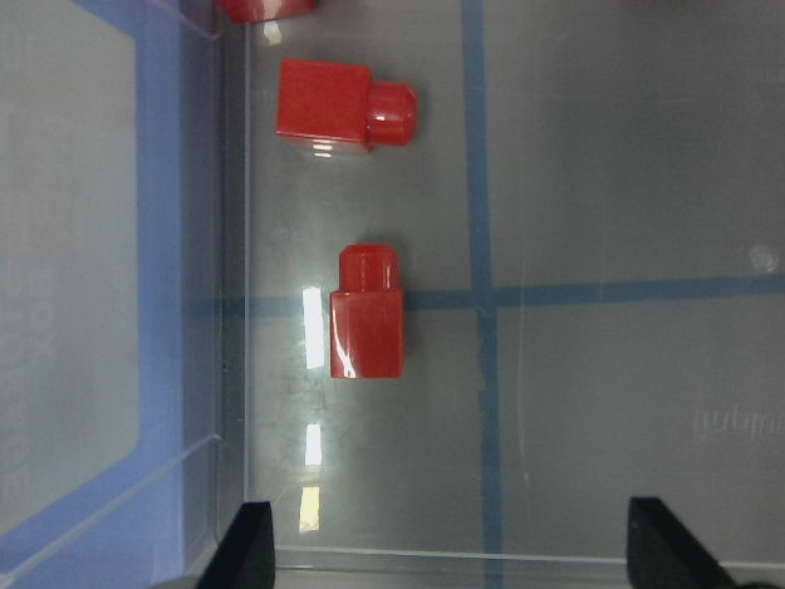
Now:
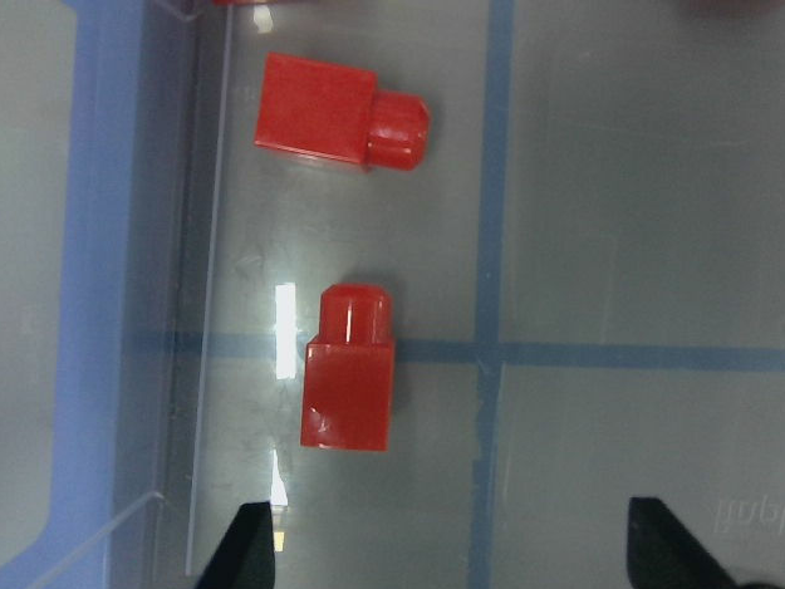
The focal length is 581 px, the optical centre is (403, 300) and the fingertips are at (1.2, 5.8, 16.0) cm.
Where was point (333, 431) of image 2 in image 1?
[356, 363]
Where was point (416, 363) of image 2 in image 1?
[422, 311]
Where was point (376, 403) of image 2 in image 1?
[390, 338]
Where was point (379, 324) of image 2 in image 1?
[388, 274]
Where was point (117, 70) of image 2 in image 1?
[164, 83]
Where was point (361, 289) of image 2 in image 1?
[371, 246]
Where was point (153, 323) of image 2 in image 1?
[205, 290]
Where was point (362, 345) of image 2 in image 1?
[375, 291]
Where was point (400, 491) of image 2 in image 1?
[417, 420]
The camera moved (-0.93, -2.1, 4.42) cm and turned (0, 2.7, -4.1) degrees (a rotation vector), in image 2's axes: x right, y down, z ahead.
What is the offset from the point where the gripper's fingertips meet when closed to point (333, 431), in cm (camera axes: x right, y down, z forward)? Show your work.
Match in image 1: (356, 363)
Lens distortion: small
Corrected for the turn = (356, 363) rotated by (0, -2.7, 4.1) degrees = (324, 359)
Shift in y = 359 - 431 = -72 px
Pixels from centre = 359 - 300 = 59 px
Depth = (focal length * move down - pixels from centre * move ahead) / shift = (581 * (-2.1) - 59 * 4.42) / (-72) = (-1220.1 - 260.78) / (-72) = -1480.88 / (-72) = 20.6 cm
Right of the camera = (x - centre x) * depth / focal length = (333 - 403) * 20.6 / 581 = -2.5 cm
Down from the camera = (y - centre y) * depth / focal length = (431 - 300) * 20.6 / 581 = 4.6 cm
From the fingertips = (right, down, depth) - fingertips = (-2.5, 4.6, 20.6) - (1.2, 5.8, 16.0) = (-3.7, -1.2, 4.6) cm
Is that point where the fingertips would close? no
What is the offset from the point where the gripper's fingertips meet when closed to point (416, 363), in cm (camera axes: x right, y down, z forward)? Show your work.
Match in image 1: (422, 311)
Lens distortion: small
Corrected for the turn = (422, 311) rotated by (0, -2.7, 4.1) degrees = (394, 311)
Shift in y = 311 - 363 = -52 px
Pixels from centre = 311 - 300 = 11 px
Depth = (focal length * move down - pixels from centre * move ahead) / shift = (581 * (-2.1) - 11 * 4.42) / (-52) = (-1220.1 - 48.62) / (-52) = -1268.72 / (-52) = 24.4 cm
Right of the camera = (x - centre x) * depth / focal length = (416 - 403) * 24.4 / 581 = 0.5 cm
Down from the camera = (y - centre y) * depth / focal length = (363 - 300) * 24.4 / 581 = 2.6 cm
From the fingertips = (right, down, depth) - fingertips = (0.5, 2.6, 24.4) - (1.2, 5.8, 16.0) = (-0.7, -3.2, 8.4) cm
Is that point where the fingertips would close? no
